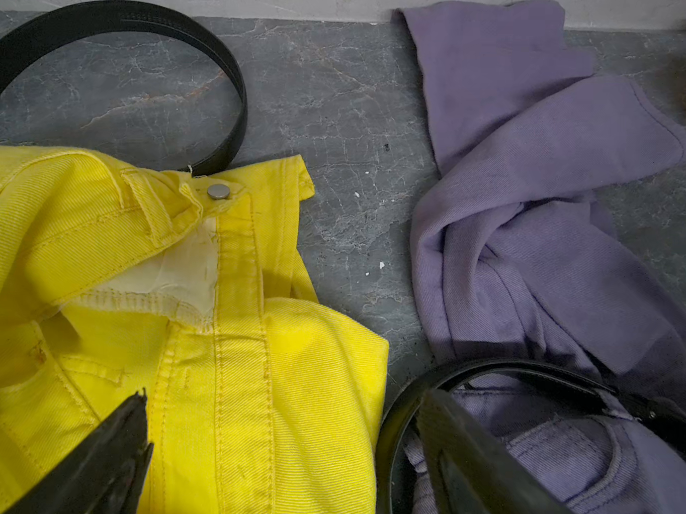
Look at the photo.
The estimated depth of the point at (187,37) from the camera is 34 cm.
The point at (651,27) sits deeper in the scene than the point at (61,414), by 35 cm.
The distance from the camera to the point at (299,324) is 23 cm.
